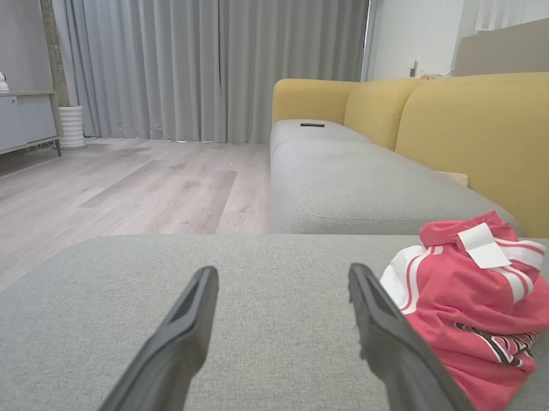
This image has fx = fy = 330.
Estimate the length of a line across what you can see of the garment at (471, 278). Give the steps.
Real size ≈ 14.8 cm
Endpoints: (428, 223), (531, 354)
Apparent size = sqrt((531 - 428)^2 + (354 - 223)^2) = 167 px
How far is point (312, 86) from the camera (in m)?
2.818
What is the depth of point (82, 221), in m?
1.505
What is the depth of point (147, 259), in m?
0.428
